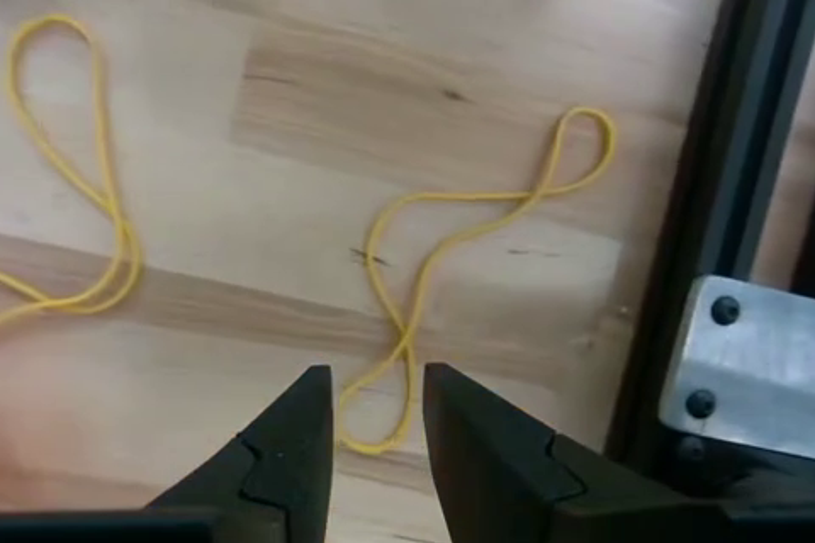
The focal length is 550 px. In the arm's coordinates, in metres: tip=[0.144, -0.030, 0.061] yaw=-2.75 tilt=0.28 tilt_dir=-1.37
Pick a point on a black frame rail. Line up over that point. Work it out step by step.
Black frame rail: pixel (747, 221)
Going straight down, the gripper lands at: (354, 338)
Gap right in the picture ≈ 0.126 m
Gap up in the picture ≈ 0.040 m
Picture right, in the arm's axes = (cos(yaw), sin(yaw)) = (cos(-2.75), sin(-2.75)) = (-0.924, -0.382)
Picture up, in the arm's axes = (-sin(yaw), cos(yaw)) = (0.382, -0.924)
Move = gap right · picture right + gap up · picture up = 0.126 · (-0.924, -0.382) + 0.040 · (0.382, -0.924) = (-0.101, -0.085) m
New position = tip + move = (0.144, -0.030) + (-0.101, -0.085) = (0.043, -0.115) m
Distance to move = √((-0.101)² + (-0.085)²) = 0.132 m
Lined up to begin with (within 0.02 m)? 0.132 ≥ 0.02, so no
